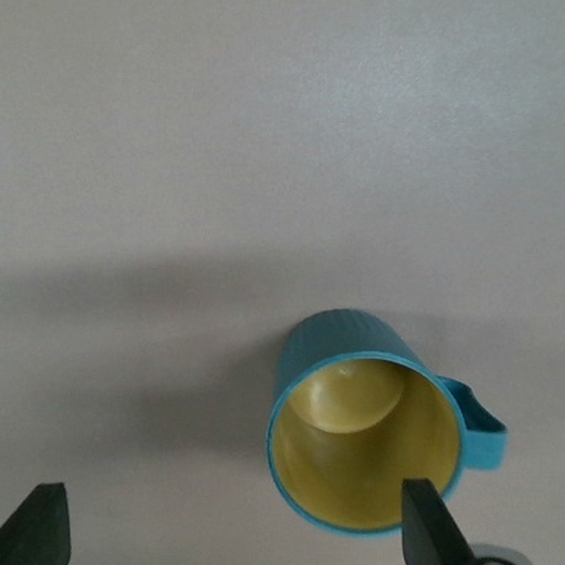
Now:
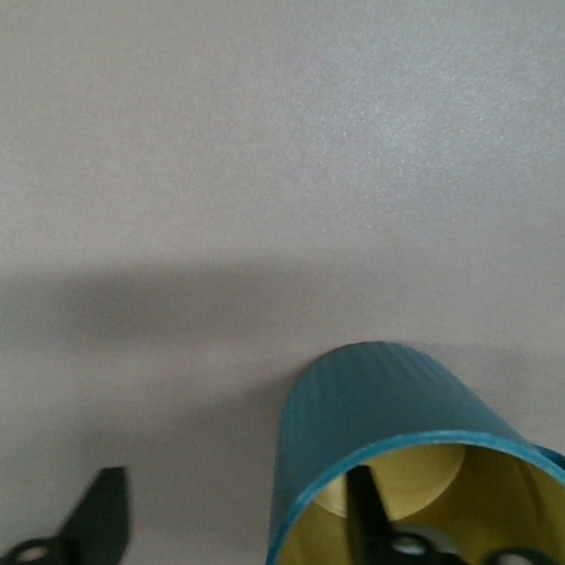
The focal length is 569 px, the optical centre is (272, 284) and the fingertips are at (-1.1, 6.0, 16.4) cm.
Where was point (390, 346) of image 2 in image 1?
[352, 311]
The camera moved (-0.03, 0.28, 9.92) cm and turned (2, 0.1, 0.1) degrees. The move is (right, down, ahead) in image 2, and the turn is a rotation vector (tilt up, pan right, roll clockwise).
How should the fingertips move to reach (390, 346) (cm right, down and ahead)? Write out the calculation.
In image 1: (352, 311)
Lens distortion: small
With the camera's turn undone = (352, 311) rotated by (-2, -0.1, -0.1) degrees = (351, 331)
Shift in x = 351 - 390 = -39 px
Pixels from centre = 351 - 272 = 79 px
Depth = (focal length * move right - pixels from centre * move ahead) / shift = (569 * (-0.03) - 79 * 9.92) / (-39) = (-17.07 - 783.68) / (-39) = -800.75 / (-39) = 20.5 cm
Right of the camera = (x - centre x) * depth / focal length = (390 - 272) * 20.5 / 569 = 4.3 cm
Down from the camera = (y - centre y) * depth / focal length = (346 - 284) * 20.5 / 569 = 2.2 cm
Offset = (right, down, depth) - fingertips = (4.3, 2.2, 20.5) - (-1.1, 6.0, 16.4) = (5.4, -3.8, 4.1) cm
Is that point where the fingertips would close? no
